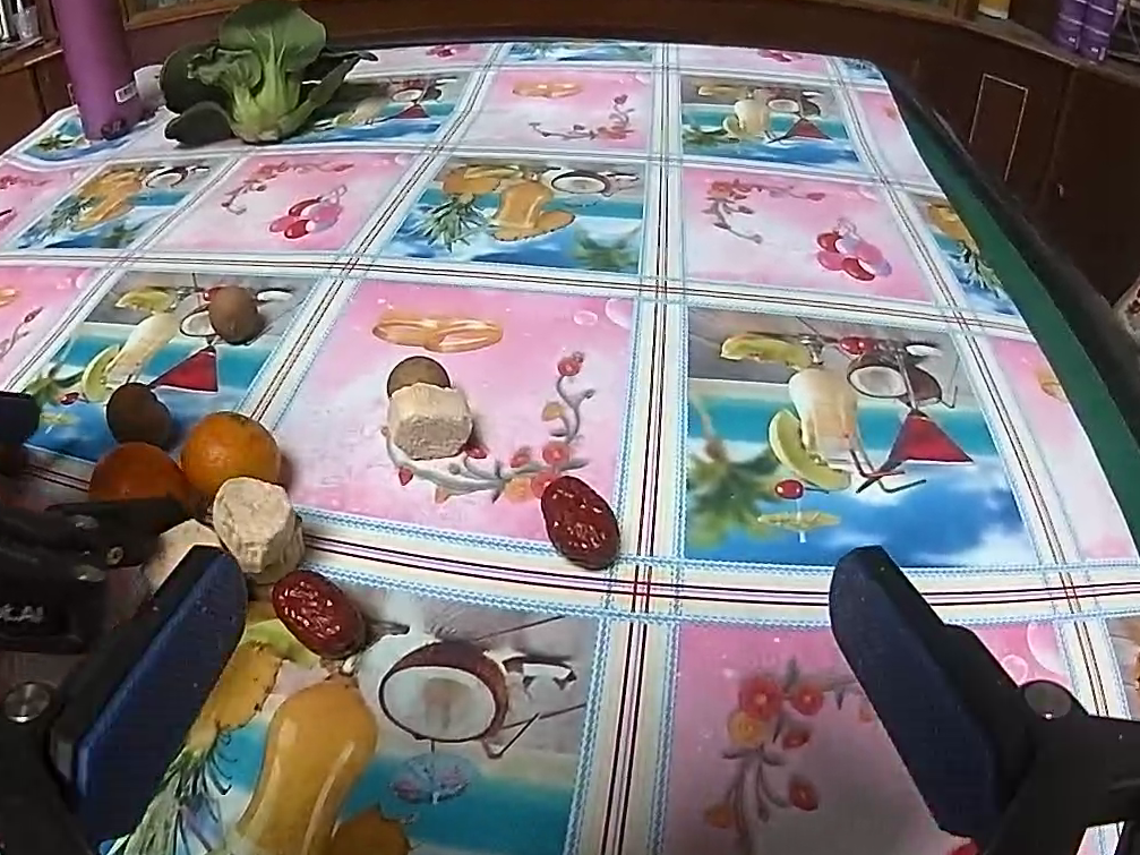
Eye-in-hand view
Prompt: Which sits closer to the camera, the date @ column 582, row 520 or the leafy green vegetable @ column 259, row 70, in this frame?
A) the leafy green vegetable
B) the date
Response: B)

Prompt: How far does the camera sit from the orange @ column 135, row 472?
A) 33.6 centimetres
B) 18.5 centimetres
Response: B)

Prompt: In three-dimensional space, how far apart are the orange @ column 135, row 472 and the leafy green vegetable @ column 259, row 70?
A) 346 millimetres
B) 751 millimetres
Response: A)

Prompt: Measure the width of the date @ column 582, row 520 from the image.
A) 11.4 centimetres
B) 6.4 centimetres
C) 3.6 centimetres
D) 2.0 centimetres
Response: D)

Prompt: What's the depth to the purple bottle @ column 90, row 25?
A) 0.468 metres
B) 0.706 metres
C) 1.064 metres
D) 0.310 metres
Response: A)

